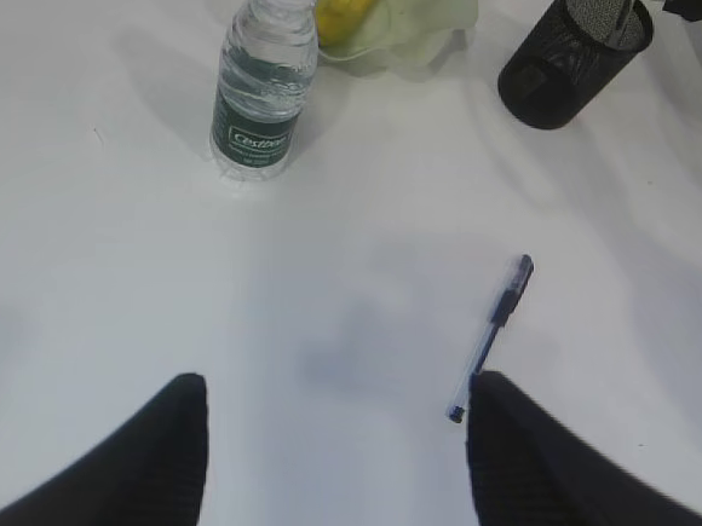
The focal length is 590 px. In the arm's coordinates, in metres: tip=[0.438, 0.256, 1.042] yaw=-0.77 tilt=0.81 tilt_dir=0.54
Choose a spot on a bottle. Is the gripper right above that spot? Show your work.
Bottle: pixel (270, 47)
Spot straight below the gripper: (213, 480)
Gap right in the image ≈ 0.000 m
Gap up in the image ≈ 0.221 m
Image right, in the arm's axes = (cos(yaw), sin(yaw)) = (cos(-0.77), sin(-0.77)) = (0.718, -0.696)
Image up, in the arm's axes = (-sin(yaw), cos(yaw)) = (0.696, 0.718)
Move = gap right * image right + gap up * image up = 0.000 * (0.718, -0.696) + 0.221 * (0.696, 0.718) = (0.154, 0.159) m
New position = tip + move = (0.438, 0.256) + (0.154, 0.159) = (0.592, 0.415) m
Distance to move = sqrt(0.154^2 + 0.159^2) = 0.221 m
Lined up (within 0.02 m)? 0.221 >= 0.02, so no
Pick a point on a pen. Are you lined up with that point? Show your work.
Pen: pixel (510, 299)
Spot straight below the gripper: (213, 480)
Gap right in the image ≈ 0.210 m
Gap up in the image ≈ 0.134 m
Image right, in the arm's axes = (cos(yaw), sin(yaw)) = (cos(-0.77), sin(-0.77)) = (0.718, -0.696)
Image up, in the arm's axes = (-sin(yaw), cos(yaw)) = (0.696, 0.718)
Move = gap right * image right + gap up * image up = 0.210 * (0.718, -0.696) + 0.134 * (0.696, 0.718) = (0.244, -0.050) m
New position = tip + move = (0.438, 0.256) + (0.244, -0.050) = (0.682, 0.206) m
Distance to move = sqrt(0.244^2 + (-0.050)^2) = 0.249 m
Lined up (within 0.02 m)? 0.249 >= 0.02, so no
